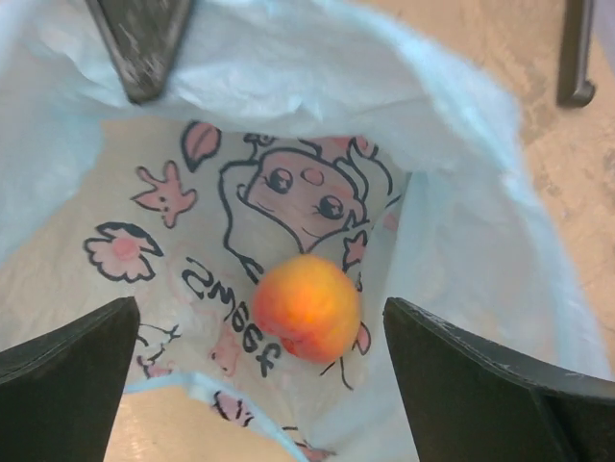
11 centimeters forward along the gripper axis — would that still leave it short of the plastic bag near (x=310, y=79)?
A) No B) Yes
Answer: A
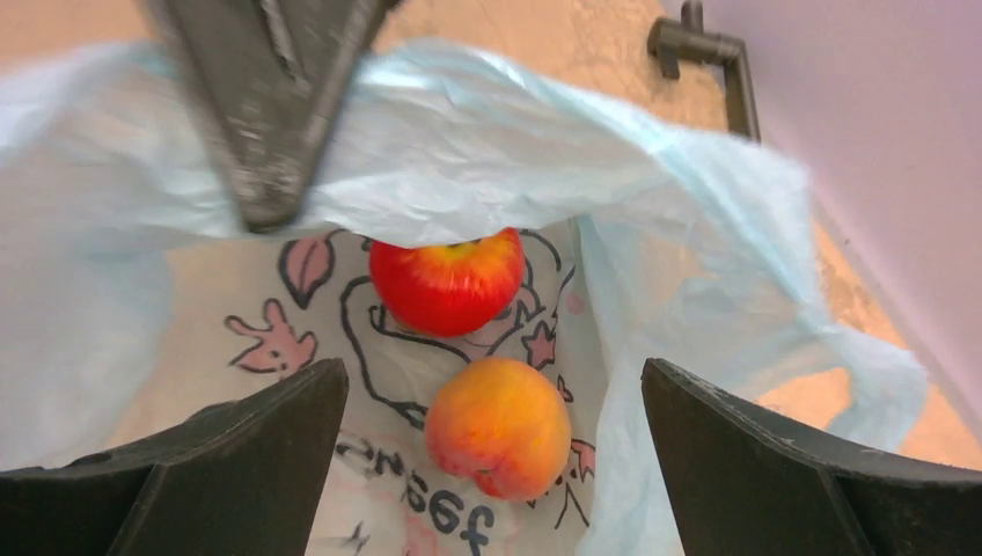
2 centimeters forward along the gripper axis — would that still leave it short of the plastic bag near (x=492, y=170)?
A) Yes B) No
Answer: A
